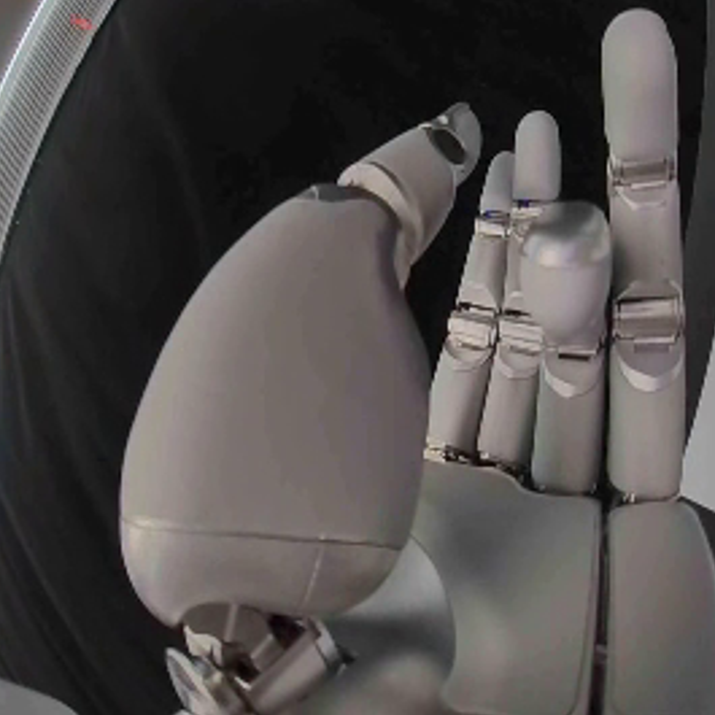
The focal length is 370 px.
1. What's the depth of the spot at 84,109 in this frame?
around 893 mm
2. So which is further, the spot at 322,98 or the spot at 109,76?
the spot at 109,76
3. From where this photo was taken, how far away is the spot at 702,373?
around 205 mm
4. From the camera, how far is the spot at 114,317?
around 774 mm
